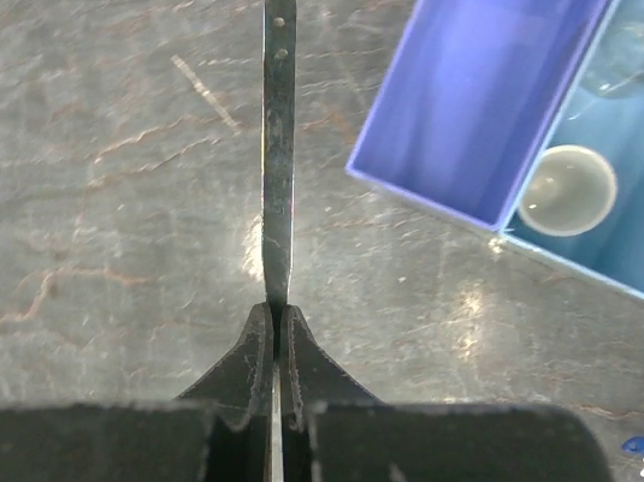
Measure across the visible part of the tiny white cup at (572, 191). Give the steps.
Real size ≈ 4.4 cm
Edges: (552, 235), (591, 151)
Size in the image = √((591 - 552)² + (235 - 151)²) = 93 px
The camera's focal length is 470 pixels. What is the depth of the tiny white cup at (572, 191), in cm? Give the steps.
Distance = focal length × real size / size in the image = 470 × 4.4 / 93 = 22.2 cm
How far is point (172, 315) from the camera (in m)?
0.32
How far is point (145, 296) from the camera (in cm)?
32.3
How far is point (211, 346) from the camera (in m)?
0.32
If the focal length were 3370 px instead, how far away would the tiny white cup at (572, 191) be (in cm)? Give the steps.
Distance = focal length × real size / size in the image = 3370 × 4.4 / 93 = 159.4 cm
